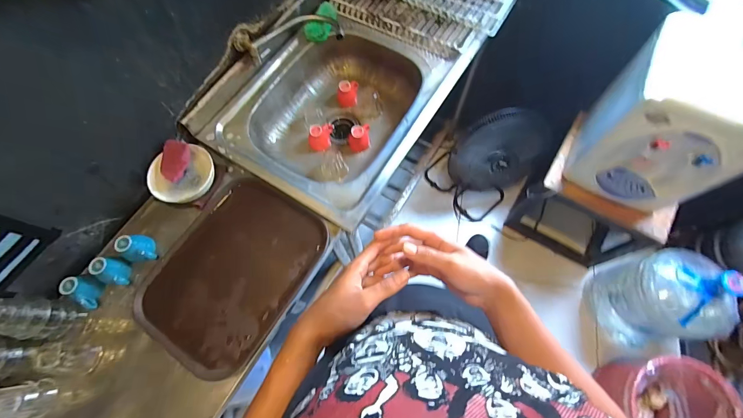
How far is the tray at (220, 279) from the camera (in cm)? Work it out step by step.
Edges: (291, 200), (175, 358)
Physical size ≈ 43.9 cm
Size in the image = sqrt((291 - 175)^2 + (358 - 200)^2) = 196 px
Focal length ≈ 330 px
Distance = focal length * physical size / size in the image = 330 * 43.9 / 196 = 73.9 cm
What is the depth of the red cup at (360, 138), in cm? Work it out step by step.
Edges: (358, 124), (358, 152)
Physical size ≈ 8.2 cm
Size in the image = 152 - 124 = 28 px
Distance = focal length * physical size / size in the image = 330 * 8.2 / 28 = 96.6 cm
